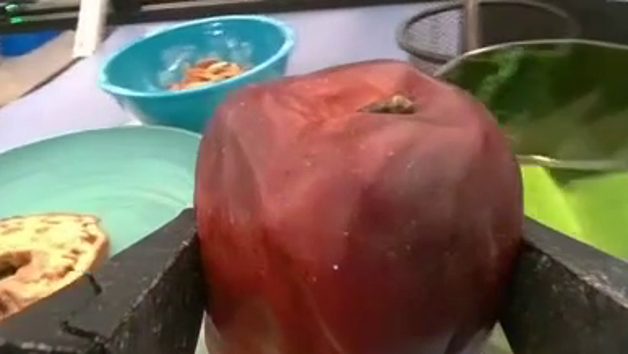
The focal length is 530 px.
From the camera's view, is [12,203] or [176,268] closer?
[176,268]

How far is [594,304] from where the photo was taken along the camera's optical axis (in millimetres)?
73

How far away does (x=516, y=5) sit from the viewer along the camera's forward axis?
30.3 cm

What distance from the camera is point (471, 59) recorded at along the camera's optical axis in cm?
22.1

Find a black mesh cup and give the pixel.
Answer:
(445, 31)

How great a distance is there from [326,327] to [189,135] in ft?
0.913

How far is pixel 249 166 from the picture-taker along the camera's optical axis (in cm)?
8.2

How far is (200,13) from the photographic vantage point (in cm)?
69.3

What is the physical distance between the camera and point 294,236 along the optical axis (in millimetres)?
75

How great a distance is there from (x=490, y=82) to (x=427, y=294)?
6.71 inches

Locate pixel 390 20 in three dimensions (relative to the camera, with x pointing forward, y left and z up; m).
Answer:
(0.593, -0.087, 0.179)

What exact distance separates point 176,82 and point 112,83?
60 mm

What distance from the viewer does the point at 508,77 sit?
0.758ft

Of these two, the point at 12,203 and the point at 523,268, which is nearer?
the point at 523,268

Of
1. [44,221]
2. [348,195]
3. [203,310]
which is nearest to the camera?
[348,195]

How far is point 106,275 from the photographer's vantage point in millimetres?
73

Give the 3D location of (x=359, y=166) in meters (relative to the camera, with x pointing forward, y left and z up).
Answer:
(0.076, -0.006, 0.002)
